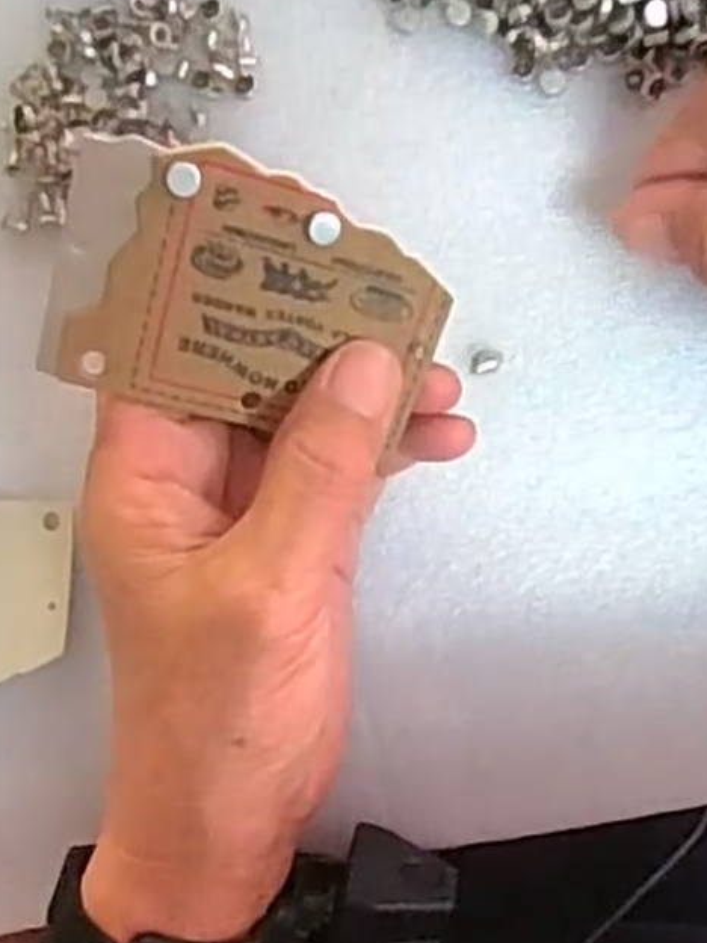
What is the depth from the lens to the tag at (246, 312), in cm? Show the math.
Edges: (57, 255), (447, 324)
True size across the line of sight: about 8.6 cm
Apparent size = sqrt((447 - 57)^2 + (324 - 255)^2) = 396 px
Focal length: about 1100 px
Depth = focal length * true size / apparent size = 1100 * 8.6 / 396 = 23.9 cm
